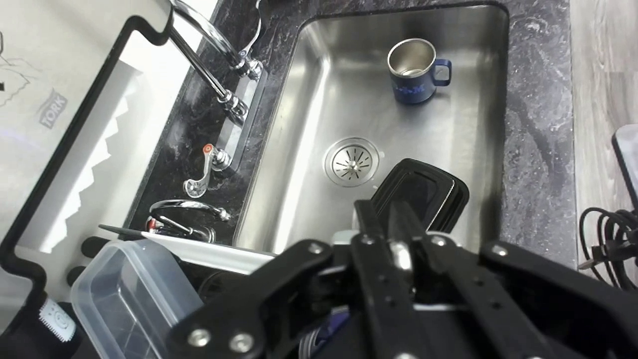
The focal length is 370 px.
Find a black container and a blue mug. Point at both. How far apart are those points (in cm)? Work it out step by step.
Black container: pixel (423, 190), depth ≈ 67.5 cm
Blue mug: pixel (413, 85), depth ≈ 73.3 cm
Offset across the image ≈ 21.0 cm
Depth offset = 73.3 − 67.5 = 5.8 cm
Straight-line distance = √(offset across the image² + depth offset²) = √(21.0² + 5.8²) = 21.8 cm
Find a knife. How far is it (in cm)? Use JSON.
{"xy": [401, 256], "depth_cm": 12.9}
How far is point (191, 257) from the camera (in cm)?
34.6
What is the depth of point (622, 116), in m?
1.351
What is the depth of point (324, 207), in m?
0.768
